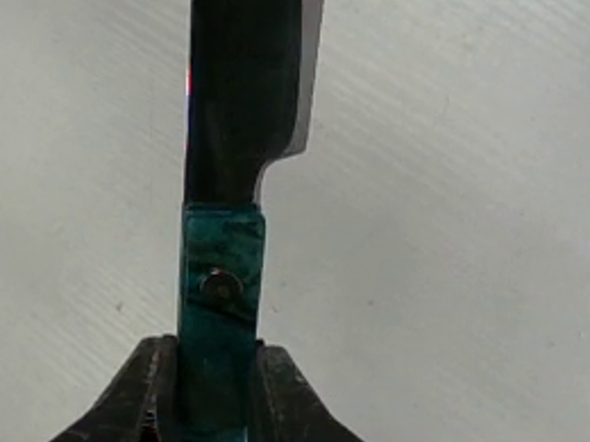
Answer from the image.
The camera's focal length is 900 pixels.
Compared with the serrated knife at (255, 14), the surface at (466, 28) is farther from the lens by 170mm.
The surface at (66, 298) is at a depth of 329mm.
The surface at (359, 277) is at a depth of 302mm.
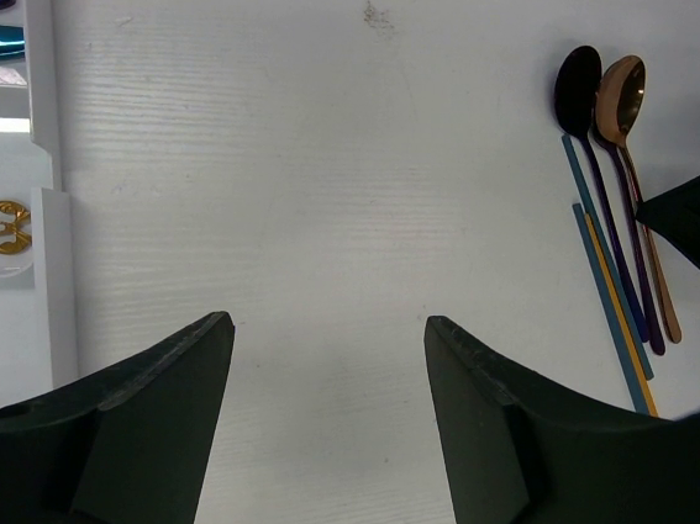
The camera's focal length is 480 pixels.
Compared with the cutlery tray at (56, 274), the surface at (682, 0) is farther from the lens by 118mm.
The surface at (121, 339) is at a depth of 248mm.
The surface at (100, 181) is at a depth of 240mm.
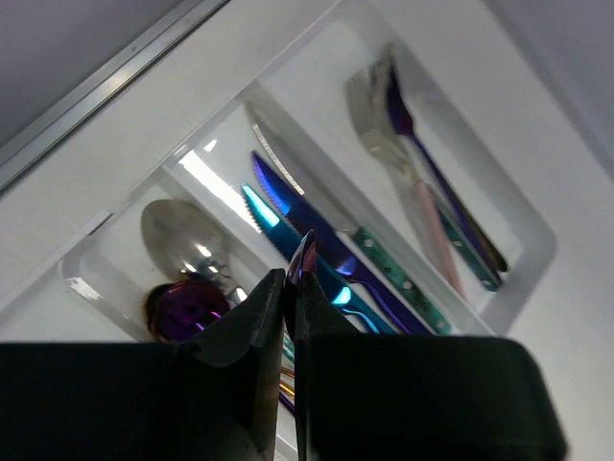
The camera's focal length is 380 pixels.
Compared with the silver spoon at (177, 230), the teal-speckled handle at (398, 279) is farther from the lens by 48mm.
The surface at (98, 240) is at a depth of 225mm.
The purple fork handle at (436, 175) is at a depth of 299mm.
